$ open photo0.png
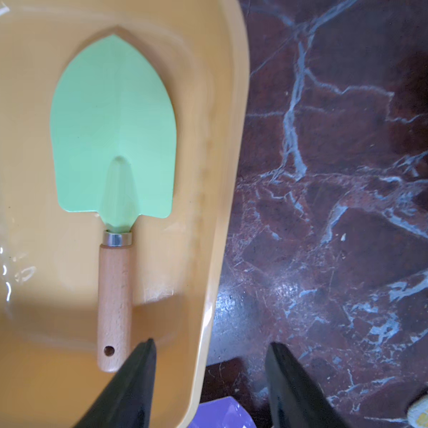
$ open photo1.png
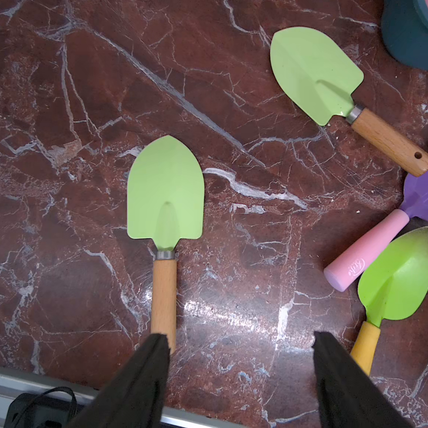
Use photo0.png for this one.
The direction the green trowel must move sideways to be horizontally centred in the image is right.
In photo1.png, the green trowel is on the right.
